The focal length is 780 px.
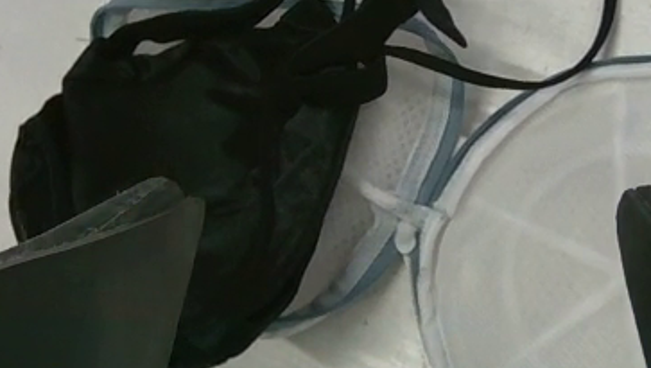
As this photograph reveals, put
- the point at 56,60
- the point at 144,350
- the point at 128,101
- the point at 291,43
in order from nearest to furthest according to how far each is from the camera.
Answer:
the point at 144,350 < the point at 291,43 < the point at 128,101 < the point at 56,60

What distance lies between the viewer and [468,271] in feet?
0.972

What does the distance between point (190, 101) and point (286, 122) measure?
0.046 metres

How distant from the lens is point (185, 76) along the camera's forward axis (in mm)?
328

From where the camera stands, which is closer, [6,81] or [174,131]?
[174,131]

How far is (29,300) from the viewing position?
0.096 metres

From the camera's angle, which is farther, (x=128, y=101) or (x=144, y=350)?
(x=128, y=101)

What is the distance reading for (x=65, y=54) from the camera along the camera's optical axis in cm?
44.5

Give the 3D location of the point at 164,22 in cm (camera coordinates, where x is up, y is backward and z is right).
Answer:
(6.7, -32.5, -6.5)

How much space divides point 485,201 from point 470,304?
1.52 inches

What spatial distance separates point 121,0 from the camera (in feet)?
1.050

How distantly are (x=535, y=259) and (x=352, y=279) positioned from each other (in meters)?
0.072

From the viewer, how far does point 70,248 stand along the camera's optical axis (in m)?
0.110

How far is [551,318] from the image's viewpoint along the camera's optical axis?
10.92 inches

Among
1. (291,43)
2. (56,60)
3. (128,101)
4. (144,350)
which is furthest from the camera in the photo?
(56,60)

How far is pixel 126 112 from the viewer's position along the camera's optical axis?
12.97 inches

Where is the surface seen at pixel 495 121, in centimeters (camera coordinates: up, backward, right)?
(2.4, -29.7, 6.7)

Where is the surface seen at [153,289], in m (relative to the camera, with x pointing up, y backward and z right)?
(-0.017, -0.135, -0.028)

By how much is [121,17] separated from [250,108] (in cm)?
7.1

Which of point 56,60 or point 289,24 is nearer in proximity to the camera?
point 289,24

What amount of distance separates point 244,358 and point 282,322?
0.137ft

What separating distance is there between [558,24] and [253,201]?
0.136 m

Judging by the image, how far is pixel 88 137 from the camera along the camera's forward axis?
32.5 cm
